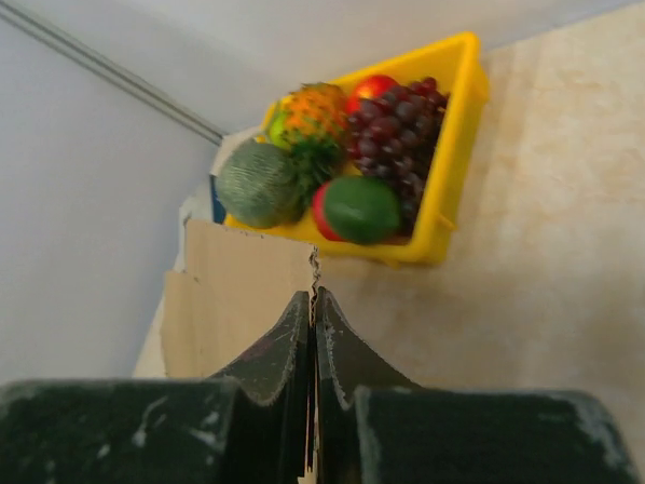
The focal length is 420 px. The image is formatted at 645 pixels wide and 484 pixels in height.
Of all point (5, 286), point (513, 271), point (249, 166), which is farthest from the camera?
point (5, 286)

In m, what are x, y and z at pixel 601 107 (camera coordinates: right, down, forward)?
(0.243, -0.117, 0.362)

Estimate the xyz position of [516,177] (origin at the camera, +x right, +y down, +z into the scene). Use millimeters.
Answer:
(183, -61, 397)

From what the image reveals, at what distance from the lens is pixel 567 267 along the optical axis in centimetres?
33.4

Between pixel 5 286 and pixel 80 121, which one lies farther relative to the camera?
pixel 80 121

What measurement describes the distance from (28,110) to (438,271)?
2.537ft

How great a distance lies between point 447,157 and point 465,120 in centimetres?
6.2

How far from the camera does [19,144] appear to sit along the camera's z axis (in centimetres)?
74.9

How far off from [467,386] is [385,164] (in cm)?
22.0

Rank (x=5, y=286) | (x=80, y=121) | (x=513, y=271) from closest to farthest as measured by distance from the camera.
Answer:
(x=513, y=271) → (x=5, y=286) → (x=80, y=121)

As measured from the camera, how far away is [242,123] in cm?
89.4

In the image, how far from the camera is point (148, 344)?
839 mm

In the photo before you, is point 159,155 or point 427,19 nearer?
point 427,19

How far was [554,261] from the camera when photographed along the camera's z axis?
13.48 inches

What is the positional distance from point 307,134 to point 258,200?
0.107m

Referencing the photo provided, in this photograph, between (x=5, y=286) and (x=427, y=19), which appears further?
(x=5, y=286)

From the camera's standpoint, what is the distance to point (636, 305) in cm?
29.2

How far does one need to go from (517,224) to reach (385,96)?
0.173 meters

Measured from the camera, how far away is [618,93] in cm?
35.6

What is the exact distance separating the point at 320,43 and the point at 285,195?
0.216m

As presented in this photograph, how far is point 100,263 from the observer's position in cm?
84.3

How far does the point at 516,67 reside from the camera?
17.47 inches

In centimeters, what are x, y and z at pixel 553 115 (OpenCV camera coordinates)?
(21.7, -11.9, 39.2)
